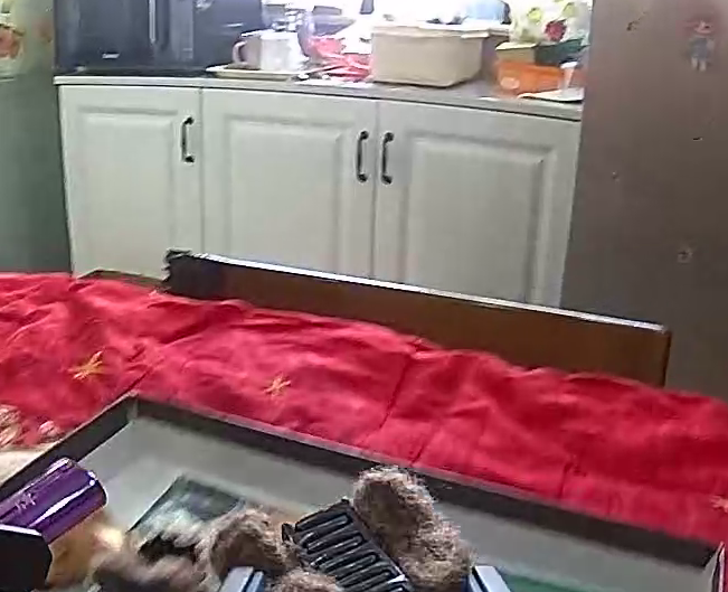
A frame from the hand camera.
Along the camera's viewing axis, the spot at pixel column 205, row 141 is 6.4 feet out.
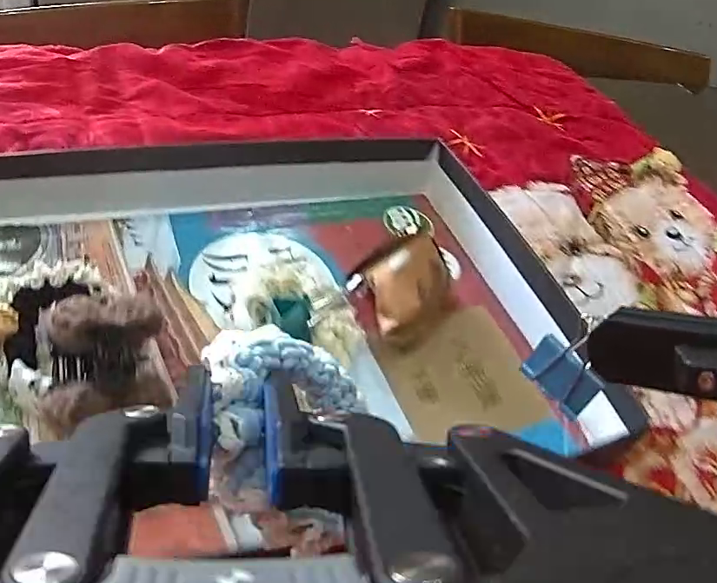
Along the camera's viewing axis, the spot at pixel column 647, row 186 is 1.6 feet out.
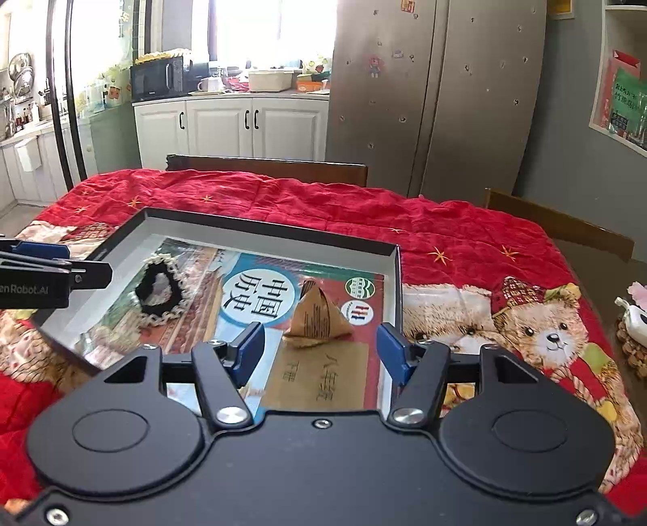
Along the camera's viewing axis, the spot at pixel column 297, row 80 is 5.2 feet out.
